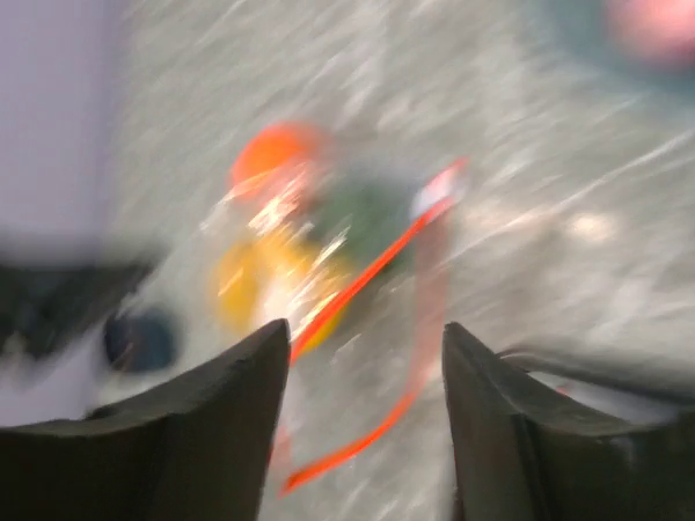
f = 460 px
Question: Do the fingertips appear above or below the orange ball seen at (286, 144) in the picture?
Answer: below

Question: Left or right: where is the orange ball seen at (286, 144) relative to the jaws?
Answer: left

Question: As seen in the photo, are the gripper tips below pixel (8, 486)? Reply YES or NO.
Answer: NO

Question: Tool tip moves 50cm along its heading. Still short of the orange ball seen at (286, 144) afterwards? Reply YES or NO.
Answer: NO

